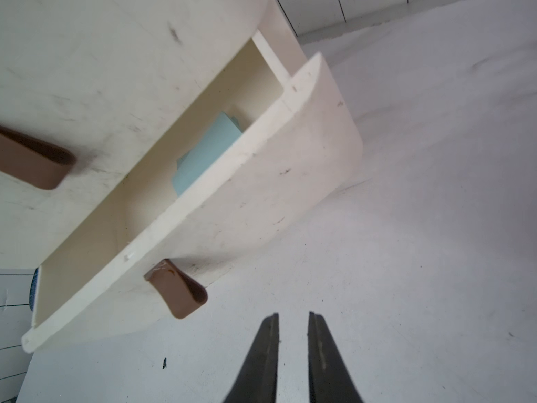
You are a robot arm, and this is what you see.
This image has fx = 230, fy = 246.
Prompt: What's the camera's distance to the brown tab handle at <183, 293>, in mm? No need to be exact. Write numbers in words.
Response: One hundred thirty-four millimetres.

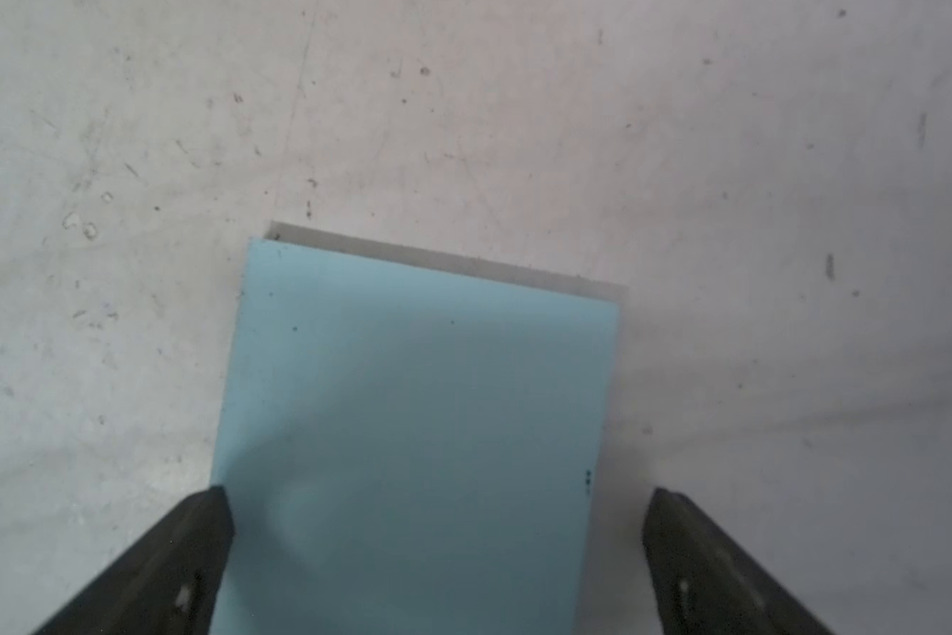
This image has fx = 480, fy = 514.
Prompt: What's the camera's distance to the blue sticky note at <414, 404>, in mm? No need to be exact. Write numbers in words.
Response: One hundred millimetres.

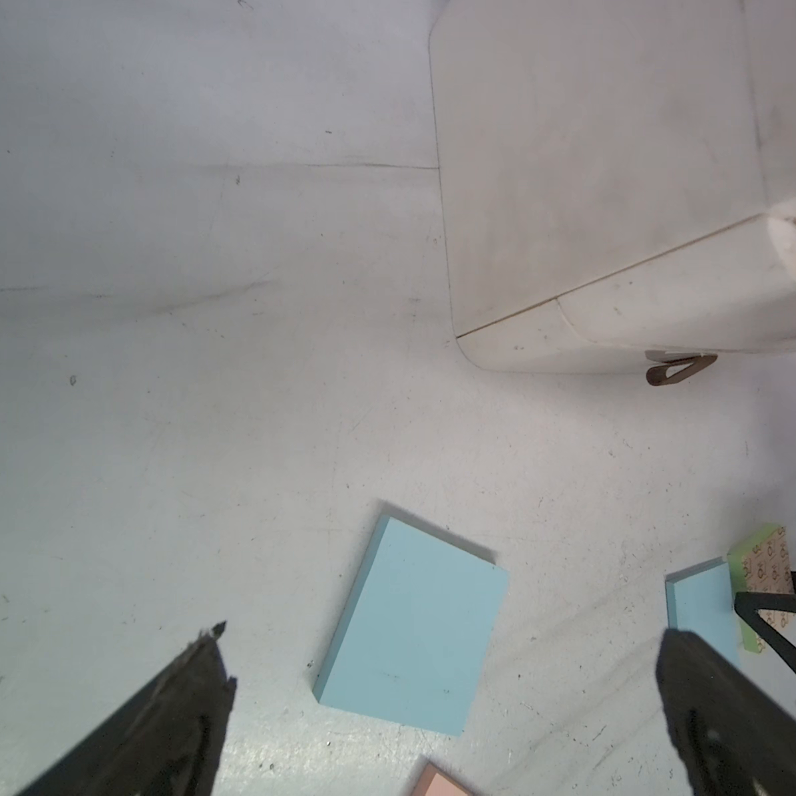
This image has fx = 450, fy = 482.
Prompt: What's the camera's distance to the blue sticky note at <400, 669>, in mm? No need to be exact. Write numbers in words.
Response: Two hundred seven millimetres.

